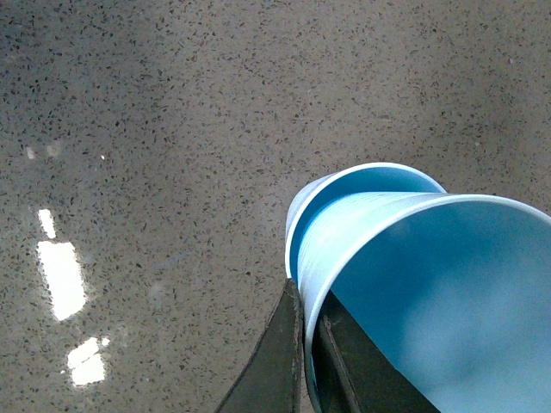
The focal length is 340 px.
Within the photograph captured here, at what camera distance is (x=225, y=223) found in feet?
0.708

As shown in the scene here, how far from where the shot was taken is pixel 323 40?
21.6 centimetres

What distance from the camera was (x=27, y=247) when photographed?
201 millimetres

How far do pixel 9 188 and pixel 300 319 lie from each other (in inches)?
7.95

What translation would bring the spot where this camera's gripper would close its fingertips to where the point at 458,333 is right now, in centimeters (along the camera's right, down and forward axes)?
(6.2, 2.5, 3.0)

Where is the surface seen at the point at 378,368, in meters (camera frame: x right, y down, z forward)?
(0.020, 0.031, 0.066)

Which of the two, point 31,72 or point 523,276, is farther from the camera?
point 31,72

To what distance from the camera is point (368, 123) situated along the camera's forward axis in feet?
0.736

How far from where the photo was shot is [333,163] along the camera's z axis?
22.3 centimetres

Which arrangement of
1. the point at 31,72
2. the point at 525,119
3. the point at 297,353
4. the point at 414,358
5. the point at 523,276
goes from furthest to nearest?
1. the point at 525,119
2. the point at 31,72
3. the point at 414,358
4. the point at 523,276
5. the point at 297,353

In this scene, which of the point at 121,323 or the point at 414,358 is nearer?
the point at 414,358

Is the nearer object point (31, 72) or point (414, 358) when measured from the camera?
point (414, 358)

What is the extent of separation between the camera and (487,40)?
0.232m

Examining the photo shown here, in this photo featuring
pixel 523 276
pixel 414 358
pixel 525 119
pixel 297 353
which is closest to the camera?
pixel 297 353

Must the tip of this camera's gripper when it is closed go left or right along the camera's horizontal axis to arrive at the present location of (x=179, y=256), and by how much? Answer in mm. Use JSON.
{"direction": "left", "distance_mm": 68}

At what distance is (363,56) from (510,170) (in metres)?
0.133

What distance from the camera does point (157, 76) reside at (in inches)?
8.02

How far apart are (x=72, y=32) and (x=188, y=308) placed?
0.582 ft

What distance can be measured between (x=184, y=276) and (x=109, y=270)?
0.045 meters

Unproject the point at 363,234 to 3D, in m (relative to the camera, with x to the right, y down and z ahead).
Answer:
(0.021, 0.006, 0.082)

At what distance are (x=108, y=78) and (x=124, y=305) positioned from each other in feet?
0.448

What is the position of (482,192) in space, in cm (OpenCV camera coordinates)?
(14.6, -1.3, 24.0)

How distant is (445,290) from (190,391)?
17.1cm

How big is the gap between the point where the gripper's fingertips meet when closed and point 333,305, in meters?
0.016

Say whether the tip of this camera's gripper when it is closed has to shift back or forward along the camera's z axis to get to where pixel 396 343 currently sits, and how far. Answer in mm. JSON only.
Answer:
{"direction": "forward", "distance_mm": 43}

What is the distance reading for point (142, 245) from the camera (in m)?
0.210

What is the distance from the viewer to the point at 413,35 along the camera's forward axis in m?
0.224
